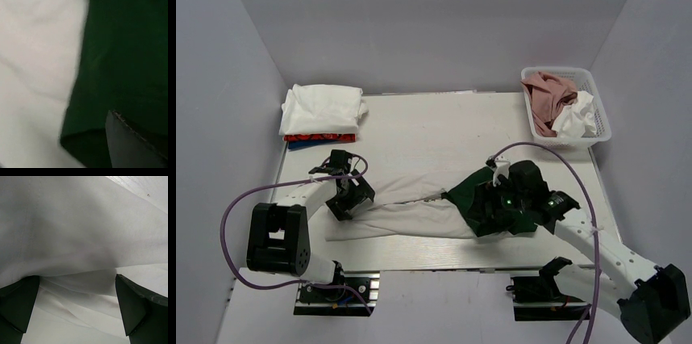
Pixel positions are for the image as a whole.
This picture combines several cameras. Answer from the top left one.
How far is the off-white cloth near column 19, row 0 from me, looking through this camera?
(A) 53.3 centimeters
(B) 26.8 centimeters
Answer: B
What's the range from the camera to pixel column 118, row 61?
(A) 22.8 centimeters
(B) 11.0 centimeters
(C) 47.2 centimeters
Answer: A
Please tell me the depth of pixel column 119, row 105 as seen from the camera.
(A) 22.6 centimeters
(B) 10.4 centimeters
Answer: A
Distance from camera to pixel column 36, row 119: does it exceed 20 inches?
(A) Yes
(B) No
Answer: B
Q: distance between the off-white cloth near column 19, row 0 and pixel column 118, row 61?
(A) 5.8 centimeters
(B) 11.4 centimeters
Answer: B
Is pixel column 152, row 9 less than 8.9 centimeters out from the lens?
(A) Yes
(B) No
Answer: B
